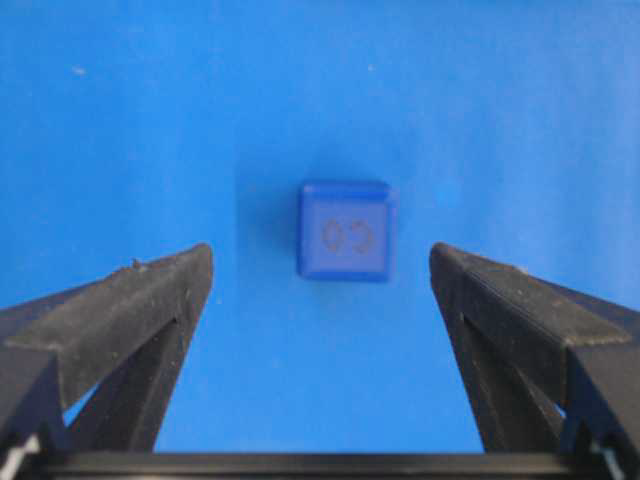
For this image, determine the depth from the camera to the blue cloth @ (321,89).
0.301 metres from the camera.

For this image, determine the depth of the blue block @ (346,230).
0.267 metres from the camera.

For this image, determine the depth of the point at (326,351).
0.314 metres from the camera.

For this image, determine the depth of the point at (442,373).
0.316 metres from the camera.

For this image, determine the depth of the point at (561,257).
0.310 metres from the camera.

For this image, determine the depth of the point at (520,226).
0.308 metres from the camera.

